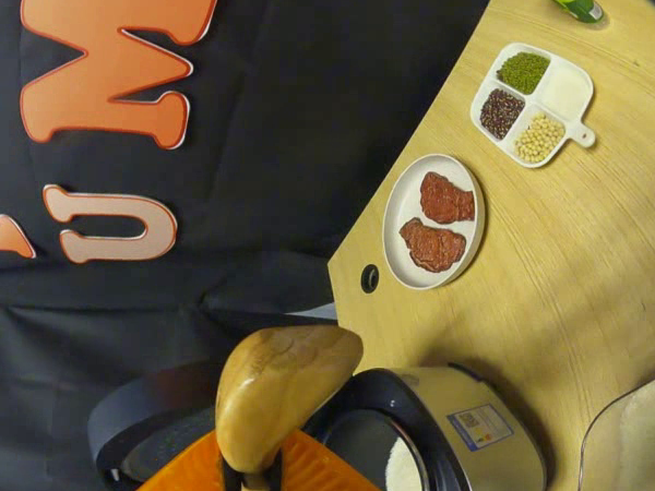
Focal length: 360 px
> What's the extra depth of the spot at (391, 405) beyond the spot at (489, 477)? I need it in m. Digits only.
0.077
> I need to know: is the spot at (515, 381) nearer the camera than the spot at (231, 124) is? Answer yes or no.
Yes
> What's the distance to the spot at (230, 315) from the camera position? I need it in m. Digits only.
1.026
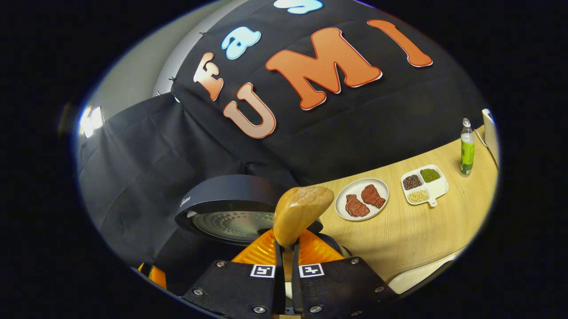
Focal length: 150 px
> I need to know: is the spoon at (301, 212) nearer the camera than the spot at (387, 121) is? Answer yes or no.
Yes
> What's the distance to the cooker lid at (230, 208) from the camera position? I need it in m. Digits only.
0.128
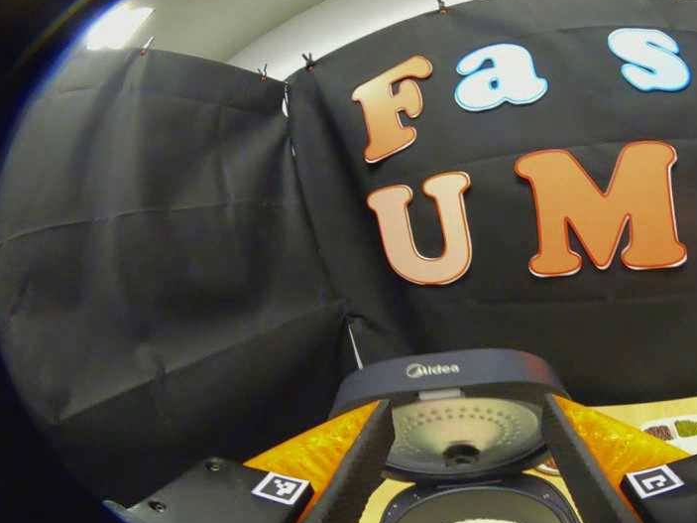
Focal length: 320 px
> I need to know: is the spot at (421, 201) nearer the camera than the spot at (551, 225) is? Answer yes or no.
No
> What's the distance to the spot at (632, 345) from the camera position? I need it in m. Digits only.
0.475
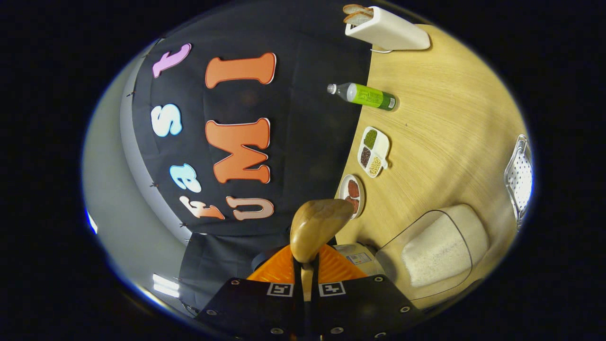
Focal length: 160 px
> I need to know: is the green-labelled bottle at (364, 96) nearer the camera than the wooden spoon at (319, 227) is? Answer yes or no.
No
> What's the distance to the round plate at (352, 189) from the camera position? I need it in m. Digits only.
0.650
